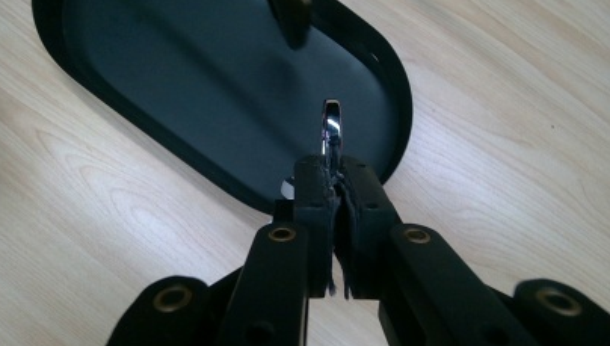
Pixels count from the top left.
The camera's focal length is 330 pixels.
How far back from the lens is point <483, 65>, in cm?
26.4 cm
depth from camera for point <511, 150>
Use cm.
25.8 cm
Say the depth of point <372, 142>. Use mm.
254 mm
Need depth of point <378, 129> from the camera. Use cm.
25.5 cm
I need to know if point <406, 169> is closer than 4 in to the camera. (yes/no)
No
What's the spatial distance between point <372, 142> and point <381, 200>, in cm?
17.8 cm
